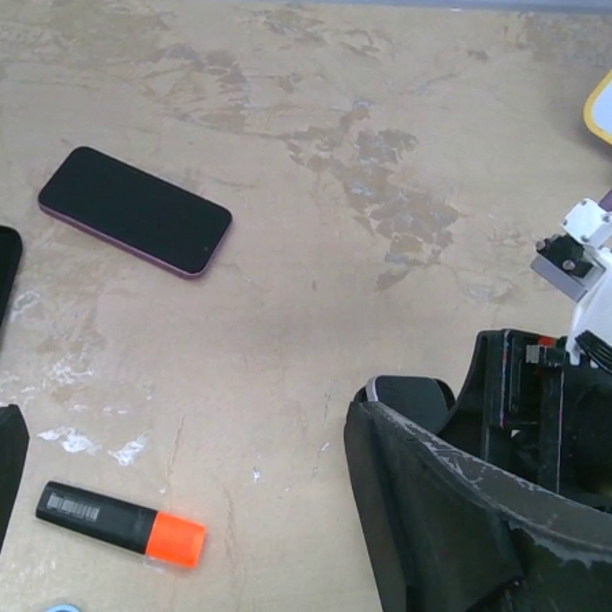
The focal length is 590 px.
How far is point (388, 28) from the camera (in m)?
0.61
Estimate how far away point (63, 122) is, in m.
0.50
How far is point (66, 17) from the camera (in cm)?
55.8
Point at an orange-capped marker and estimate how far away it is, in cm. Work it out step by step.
Pixel: (138, 529)
Edges: (40, 500), (200, 548)
Size in the image = sqrt((200 - 40)^2 + (548 - 500)^2) = 167 px
Physical size: about 10.3 cm
Distance from the camera = focal length * physical size / size in the image = 590 * 10.3 / 167 = 36.4 cm
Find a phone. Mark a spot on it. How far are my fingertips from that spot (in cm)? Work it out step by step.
Where the fingertips would meet: pixel (187, 416), depth: about 14.8 cm
Phone: pixel (102, 195), depth: about 47.0 cm
Ahead = object depth - fingertip depth = 47.0 - 14.8 = 32.2 cm
Right of the fingertips: about -8.5 cm
Down from the fingertips: about -12.2 cm
Straight-line distance = sqrt(ahead^2 + right^2 + down^2) = sqrt(32.2^2 + (-8.5)^2 + (-12.2)^2) = 35.5 cm
